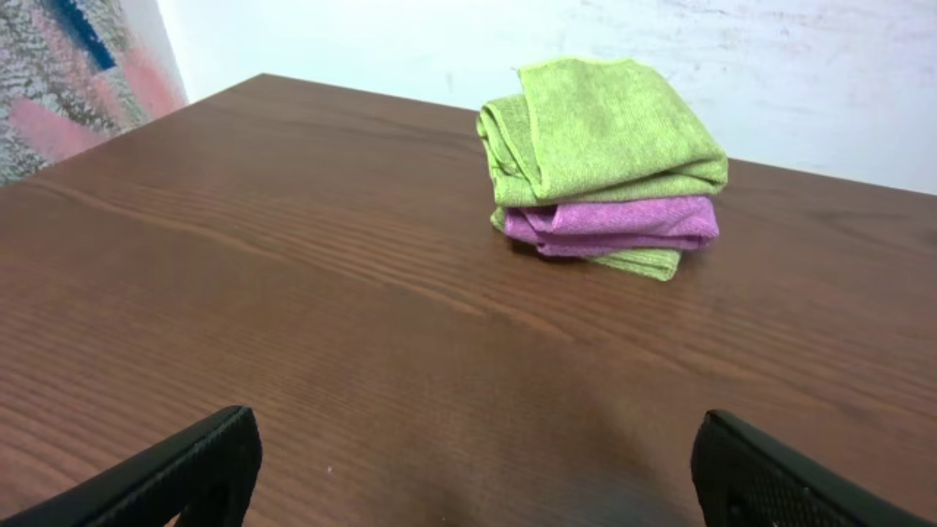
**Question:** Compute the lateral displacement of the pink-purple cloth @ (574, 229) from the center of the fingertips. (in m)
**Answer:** Right 0.07 m

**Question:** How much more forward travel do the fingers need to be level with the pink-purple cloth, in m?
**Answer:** ~0.23 m

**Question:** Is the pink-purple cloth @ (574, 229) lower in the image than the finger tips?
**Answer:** No

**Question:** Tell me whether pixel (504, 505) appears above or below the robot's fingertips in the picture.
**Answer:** Below

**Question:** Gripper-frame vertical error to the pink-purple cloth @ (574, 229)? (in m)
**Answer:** Down 0.05 m

